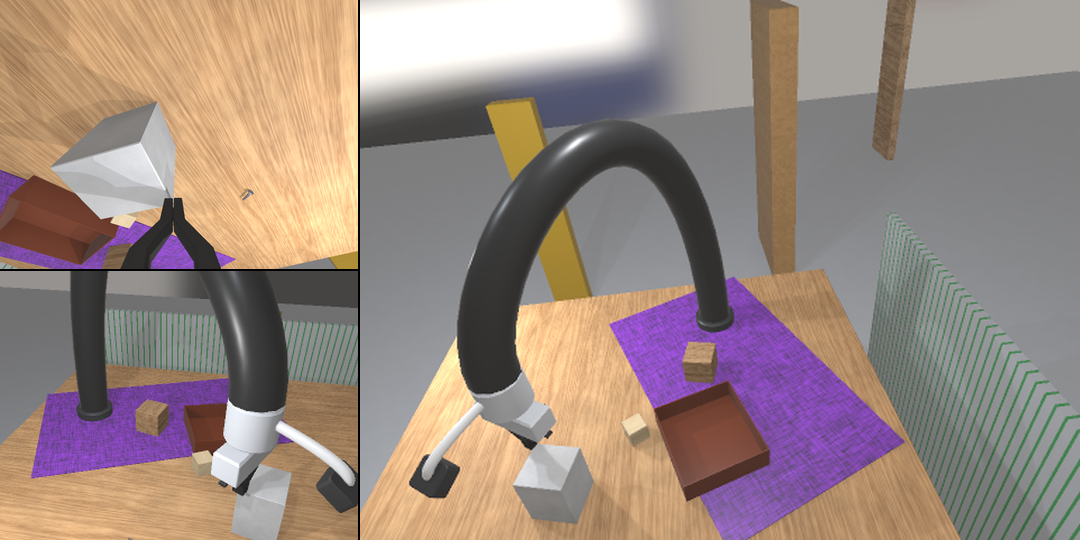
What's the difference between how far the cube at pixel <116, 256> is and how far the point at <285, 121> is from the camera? 136 millimetres
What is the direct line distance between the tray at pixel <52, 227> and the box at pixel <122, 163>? 353 millimetres
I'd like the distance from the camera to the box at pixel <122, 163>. 111 millimetres
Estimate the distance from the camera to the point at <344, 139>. 211 millimetres
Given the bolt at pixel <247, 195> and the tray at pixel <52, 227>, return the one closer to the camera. the bolt
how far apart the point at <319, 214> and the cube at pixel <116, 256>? 442 millimetres
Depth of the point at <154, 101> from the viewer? 185 millimetres
